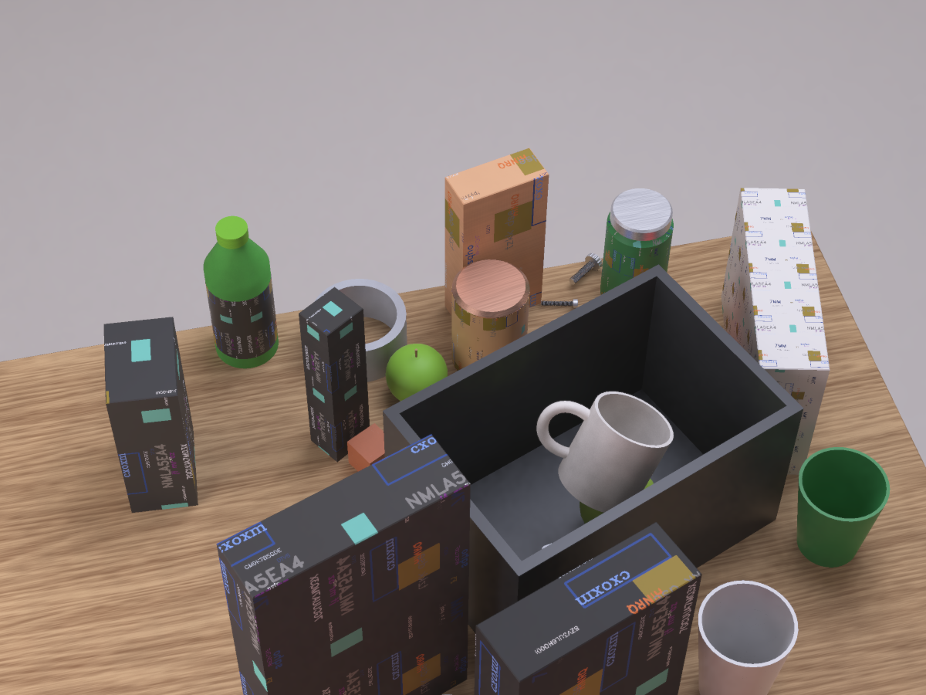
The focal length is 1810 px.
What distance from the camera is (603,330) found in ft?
5.44

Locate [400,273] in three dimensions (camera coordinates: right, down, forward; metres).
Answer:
(-0.095, -0.112, 2.768)

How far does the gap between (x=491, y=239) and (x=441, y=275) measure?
3.375 ft

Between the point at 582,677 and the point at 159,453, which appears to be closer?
the point at 582,677

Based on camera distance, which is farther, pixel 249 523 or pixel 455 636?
pixel 249 523

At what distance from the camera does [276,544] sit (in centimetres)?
131.4

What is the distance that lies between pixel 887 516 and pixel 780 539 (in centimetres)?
10.5

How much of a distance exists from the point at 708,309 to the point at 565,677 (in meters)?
0.58

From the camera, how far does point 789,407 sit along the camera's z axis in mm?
1556

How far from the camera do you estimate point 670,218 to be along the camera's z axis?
69.17 inches

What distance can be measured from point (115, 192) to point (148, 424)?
4.433 ft

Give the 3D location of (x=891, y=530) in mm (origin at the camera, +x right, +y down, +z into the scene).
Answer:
(397, 169, 1680)

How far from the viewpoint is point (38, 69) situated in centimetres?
305.5

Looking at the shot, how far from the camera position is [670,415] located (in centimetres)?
175.2

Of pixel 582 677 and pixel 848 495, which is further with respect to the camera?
pixel 848 495

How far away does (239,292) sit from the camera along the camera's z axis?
1708 millimetres

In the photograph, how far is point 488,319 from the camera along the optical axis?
1703 millimetres
